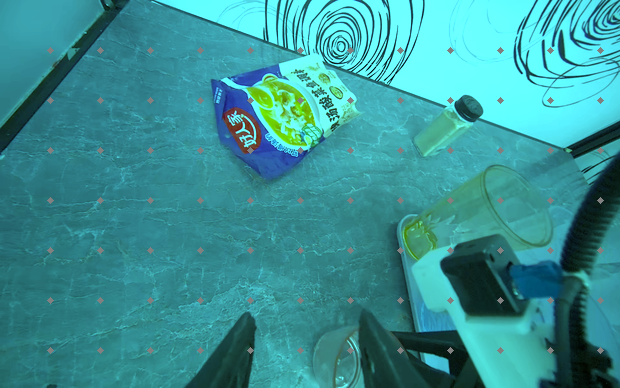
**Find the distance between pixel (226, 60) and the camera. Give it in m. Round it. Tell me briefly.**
The camera is separated from pixel (226, 60) by 0.38 m.

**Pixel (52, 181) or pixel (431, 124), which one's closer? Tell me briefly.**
Measured from the camera, the closer of pixel (431, 124) and pixel (52, 181) is pixel (52, 181).

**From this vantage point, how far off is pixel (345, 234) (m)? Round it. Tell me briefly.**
The depth of pixel (345, 234) is 0.31 m.

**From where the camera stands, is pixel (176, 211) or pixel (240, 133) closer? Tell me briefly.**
Of pixel (176, 211) and pixel (240, 133), nearest the camera position is pixel (176, 211).

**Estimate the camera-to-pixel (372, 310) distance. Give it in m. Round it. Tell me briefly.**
Pixel (372, 310) appears at a camera distance of 0.27 m.

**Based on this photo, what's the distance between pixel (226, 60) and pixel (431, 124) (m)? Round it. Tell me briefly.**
From pixel (226, 60) to pixel (431, 124) it is 0.38 m.

